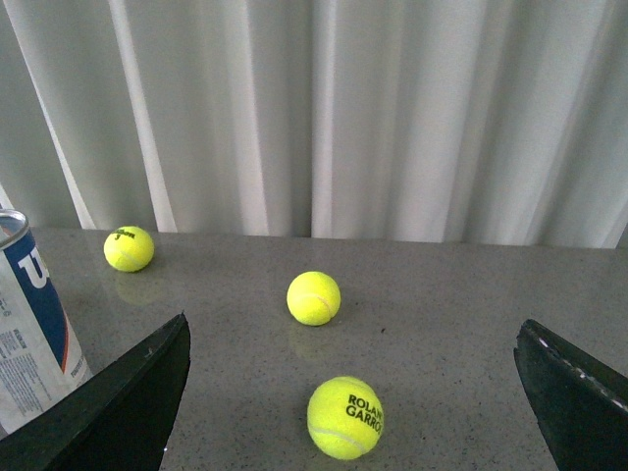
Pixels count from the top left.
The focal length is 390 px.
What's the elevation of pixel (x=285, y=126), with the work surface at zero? 7.9in
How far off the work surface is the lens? 13.5in
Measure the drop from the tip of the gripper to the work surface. 10.8in
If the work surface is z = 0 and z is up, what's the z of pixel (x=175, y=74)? 10.8in
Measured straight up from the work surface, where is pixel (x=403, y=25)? 13.5in
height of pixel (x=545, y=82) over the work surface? 10.9in
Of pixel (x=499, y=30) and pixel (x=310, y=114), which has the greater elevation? pixel (x=499, y=30)
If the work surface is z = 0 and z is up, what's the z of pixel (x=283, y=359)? 0.0in
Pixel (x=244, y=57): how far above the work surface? 11.8in
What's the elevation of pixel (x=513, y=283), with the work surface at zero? 0.0in
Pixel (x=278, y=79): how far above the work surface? 10.6in
